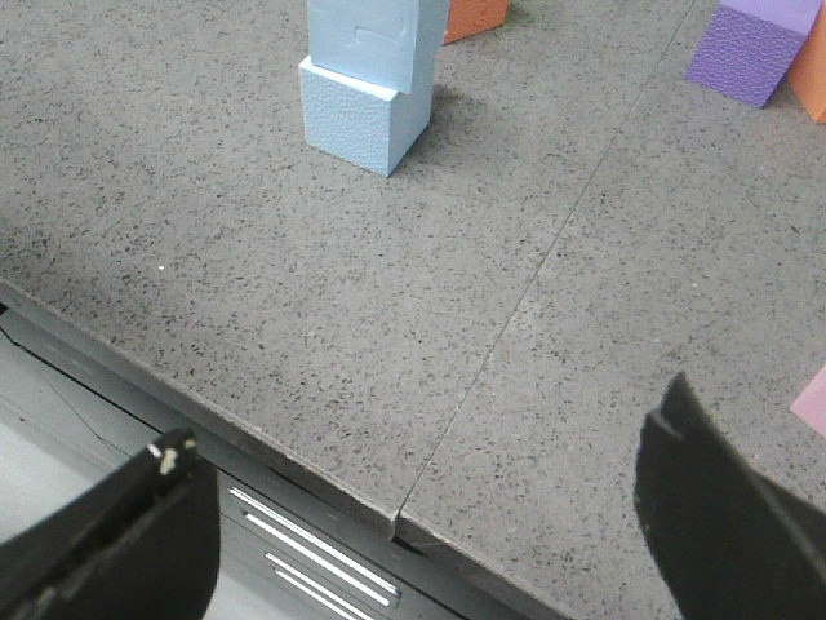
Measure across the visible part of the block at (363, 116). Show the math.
Real size ≈ 8.0 cm
Endpoints: (305, 114), (428, 120)
Apparent size = √((428 - 305)² + (120 - 114)²) = 123 px
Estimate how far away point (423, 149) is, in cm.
41.3
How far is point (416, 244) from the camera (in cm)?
36.9
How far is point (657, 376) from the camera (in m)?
0.330
